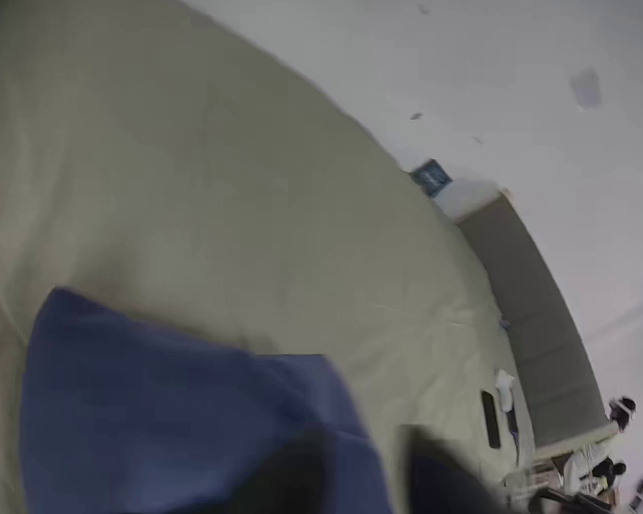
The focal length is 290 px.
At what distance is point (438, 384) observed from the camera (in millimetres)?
441

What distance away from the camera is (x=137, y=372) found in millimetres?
153

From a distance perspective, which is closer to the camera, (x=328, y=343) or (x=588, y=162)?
(x=328, y=343)

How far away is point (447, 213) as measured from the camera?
4.723 ft

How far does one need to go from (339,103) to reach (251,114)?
653 mm

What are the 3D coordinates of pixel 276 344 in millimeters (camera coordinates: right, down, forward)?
(-44, 82, 263)

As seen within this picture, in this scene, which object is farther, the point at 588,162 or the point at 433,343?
the point at 588,162

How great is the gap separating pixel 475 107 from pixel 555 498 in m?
1.280

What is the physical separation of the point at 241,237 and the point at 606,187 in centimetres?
208.9

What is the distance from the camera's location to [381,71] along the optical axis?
91.2cm

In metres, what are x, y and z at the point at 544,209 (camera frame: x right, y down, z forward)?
(1.314, -0.352, 1.384)

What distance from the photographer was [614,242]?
1.549 m

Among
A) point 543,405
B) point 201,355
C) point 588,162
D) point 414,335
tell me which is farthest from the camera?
point 588,162

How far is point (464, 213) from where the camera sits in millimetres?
1385

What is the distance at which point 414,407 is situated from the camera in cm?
36.2

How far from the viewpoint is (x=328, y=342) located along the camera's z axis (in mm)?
313

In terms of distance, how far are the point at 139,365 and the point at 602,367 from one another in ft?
16.697

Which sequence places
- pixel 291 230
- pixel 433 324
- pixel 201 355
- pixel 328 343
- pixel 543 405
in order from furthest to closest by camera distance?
pixel 543 405 → pixel 433 324 → pixel 291 230 → pixel 328 343 → pixel 201 355

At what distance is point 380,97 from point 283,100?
542 millimetres

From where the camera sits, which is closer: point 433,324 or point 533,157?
point 433,324

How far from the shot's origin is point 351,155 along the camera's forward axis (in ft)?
2.387

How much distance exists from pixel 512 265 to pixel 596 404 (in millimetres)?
663

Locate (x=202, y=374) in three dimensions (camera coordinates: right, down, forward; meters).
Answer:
(-0.086, 0.078, 0.181)
